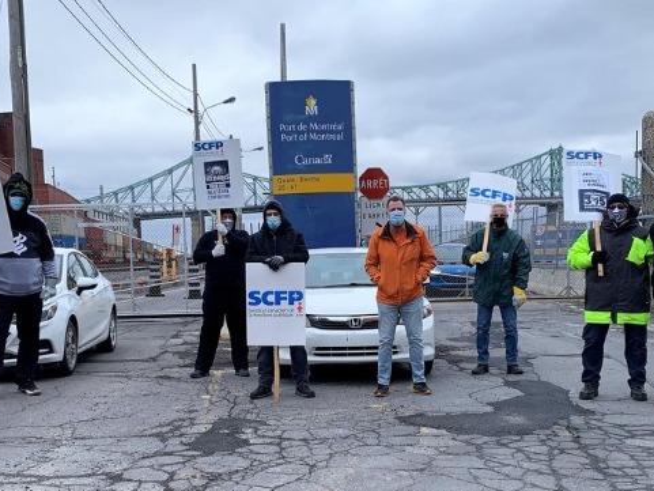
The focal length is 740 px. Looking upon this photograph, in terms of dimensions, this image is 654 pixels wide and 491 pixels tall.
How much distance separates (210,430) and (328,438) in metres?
0.93

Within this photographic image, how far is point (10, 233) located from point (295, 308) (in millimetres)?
2669

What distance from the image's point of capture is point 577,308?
1506 centimetres

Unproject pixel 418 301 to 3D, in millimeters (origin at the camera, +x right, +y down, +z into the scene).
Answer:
(832, 509, 6760)

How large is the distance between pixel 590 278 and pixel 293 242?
2.69 metres

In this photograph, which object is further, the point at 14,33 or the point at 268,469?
the point at 14,33

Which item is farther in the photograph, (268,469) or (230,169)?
(230,169)

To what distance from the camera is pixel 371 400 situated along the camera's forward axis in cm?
657

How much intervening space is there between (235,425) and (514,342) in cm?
328

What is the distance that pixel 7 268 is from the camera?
22.3 ft

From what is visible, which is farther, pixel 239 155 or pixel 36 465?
pixel 239 155

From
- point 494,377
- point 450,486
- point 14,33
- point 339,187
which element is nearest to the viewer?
point 450,486

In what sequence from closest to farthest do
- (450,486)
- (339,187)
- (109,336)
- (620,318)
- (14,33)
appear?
(450,486) < (620,318) < (109,336) < (339,187) < (14,33)

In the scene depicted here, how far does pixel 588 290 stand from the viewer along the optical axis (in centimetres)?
655

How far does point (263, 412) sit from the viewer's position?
20.2ft

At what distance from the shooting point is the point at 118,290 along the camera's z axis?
16118mm

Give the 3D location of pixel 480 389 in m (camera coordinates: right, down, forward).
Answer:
(1.45, 1.36, 6.97)

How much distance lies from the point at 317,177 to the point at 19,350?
18.1 ft

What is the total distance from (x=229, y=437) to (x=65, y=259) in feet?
14.0

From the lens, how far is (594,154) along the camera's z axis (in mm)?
7409

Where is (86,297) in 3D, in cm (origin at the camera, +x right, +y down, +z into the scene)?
(-281, 60, 864)

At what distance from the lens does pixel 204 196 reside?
8.28m

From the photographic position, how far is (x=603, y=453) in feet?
16.0
